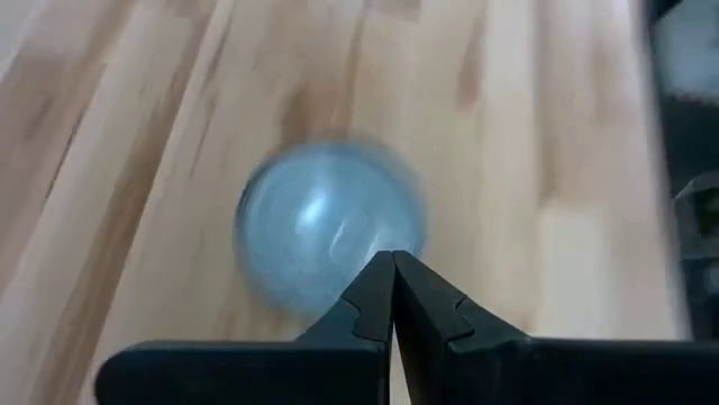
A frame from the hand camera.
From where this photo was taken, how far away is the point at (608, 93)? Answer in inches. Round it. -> 10in
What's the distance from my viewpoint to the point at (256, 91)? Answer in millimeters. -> 214mm
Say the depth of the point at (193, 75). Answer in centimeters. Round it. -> 21cm
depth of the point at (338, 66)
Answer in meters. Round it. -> 0.23m
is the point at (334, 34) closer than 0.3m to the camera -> Yes
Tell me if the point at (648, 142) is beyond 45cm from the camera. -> No
